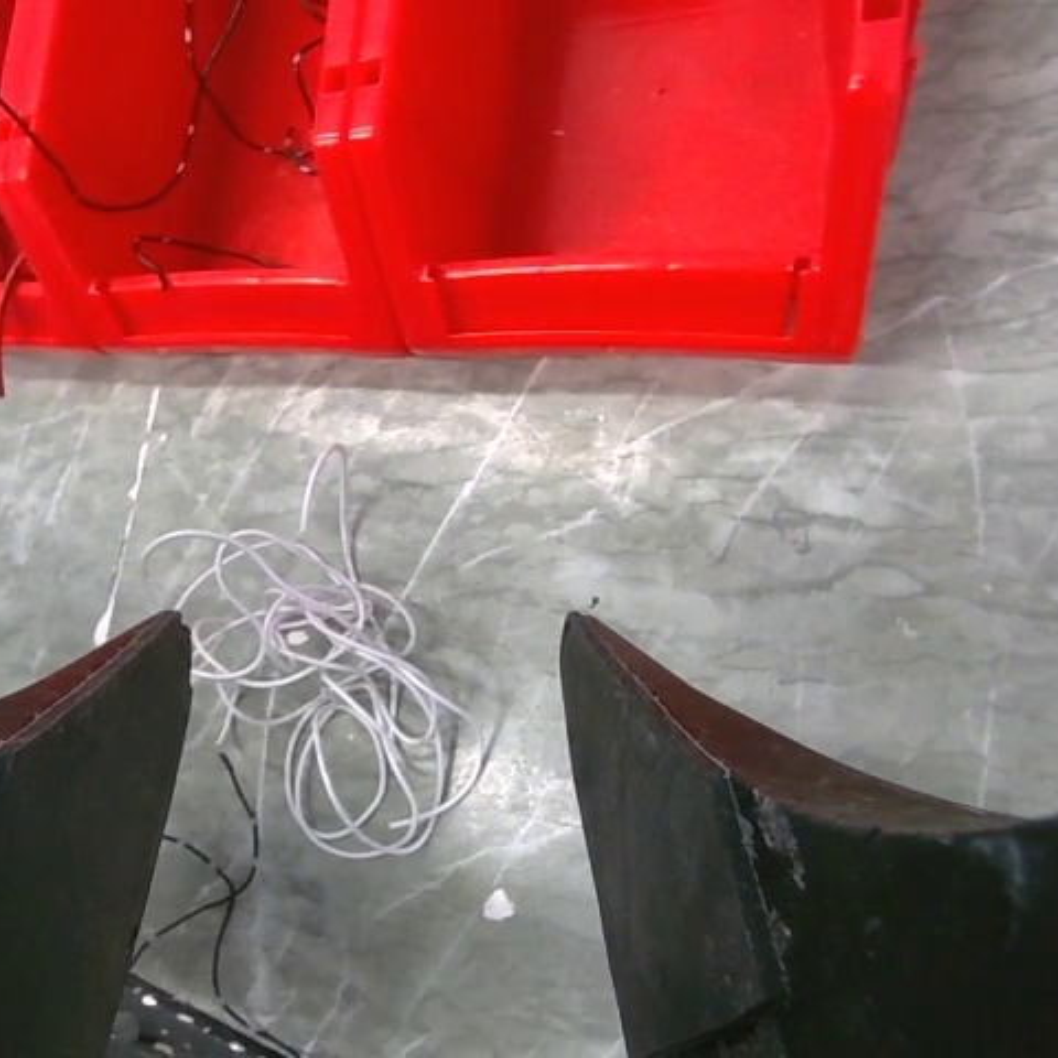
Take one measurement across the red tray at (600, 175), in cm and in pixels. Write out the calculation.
Actual size ≈ 12.0 cm
Opposite edges: (360, 179), (884, 179)
Size in pixels = 884 - 360 = 524 px
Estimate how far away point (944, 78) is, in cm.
23.0
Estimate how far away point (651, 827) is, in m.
0.093
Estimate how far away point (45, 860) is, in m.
0.090
